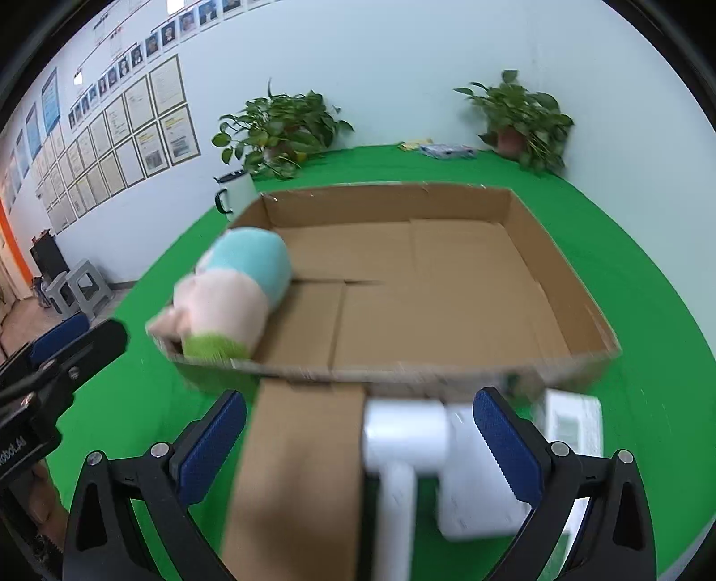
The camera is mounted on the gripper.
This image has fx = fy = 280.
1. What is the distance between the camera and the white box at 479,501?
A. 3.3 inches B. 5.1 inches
B
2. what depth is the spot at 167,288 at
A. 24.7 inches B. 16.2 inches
B
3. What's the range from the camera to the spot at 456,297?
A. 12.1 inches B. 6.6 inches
A
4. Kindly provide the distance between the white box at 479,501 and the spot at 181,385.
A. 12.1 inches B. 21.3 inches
A
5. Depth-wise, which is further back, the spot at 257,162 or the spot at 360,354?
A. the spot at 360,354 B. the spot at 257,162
B
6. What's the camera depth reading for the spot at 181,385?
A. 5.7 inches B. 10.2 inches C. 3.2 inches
B
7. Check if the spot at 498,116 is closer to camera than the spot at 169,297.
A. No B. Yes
A
